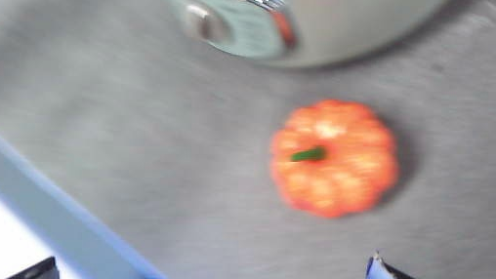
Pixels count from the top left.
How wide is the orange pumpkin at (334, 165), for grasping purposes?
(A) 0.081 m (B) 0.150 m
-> A
